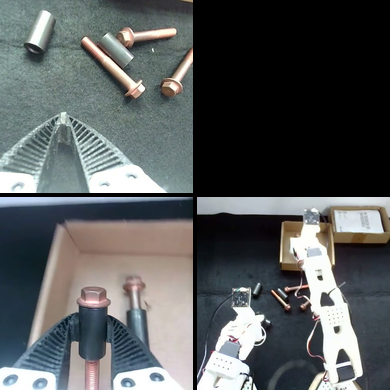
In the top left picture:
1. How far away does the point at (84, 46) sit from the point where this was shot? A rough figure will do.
Roughly 17 centimeters
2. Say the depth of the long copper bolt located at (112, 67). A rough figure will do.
Roughly 17 centimeters
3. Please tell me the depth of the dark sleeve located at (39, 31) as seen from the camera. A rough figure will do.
Roughly 15 centimeters
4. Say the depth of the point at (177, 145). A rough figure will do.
Roughly 18 centimeters
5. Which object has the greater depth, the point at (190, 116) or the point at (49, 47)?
The point at (190, 116)
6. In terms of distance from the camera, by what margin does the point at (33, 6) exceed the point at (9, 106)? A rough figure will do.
Roughly 3 centimeters
